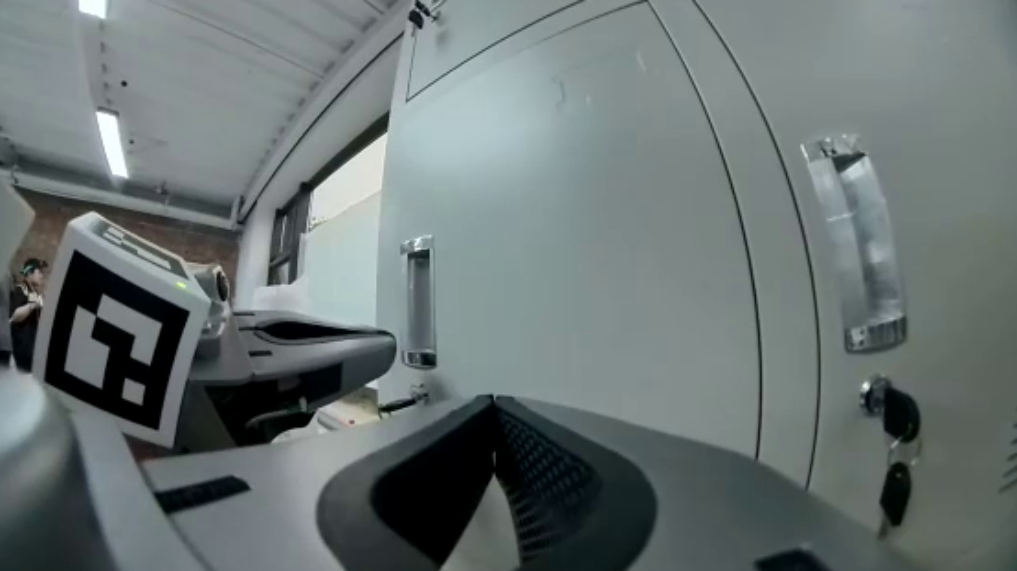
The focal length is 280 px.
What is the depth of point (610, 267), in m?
0.15
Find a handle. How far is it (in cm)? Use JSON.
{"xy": [419, 355], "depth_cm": 21.7}
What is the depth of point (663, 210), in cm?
13.5
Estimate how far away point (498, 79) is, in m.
0.21
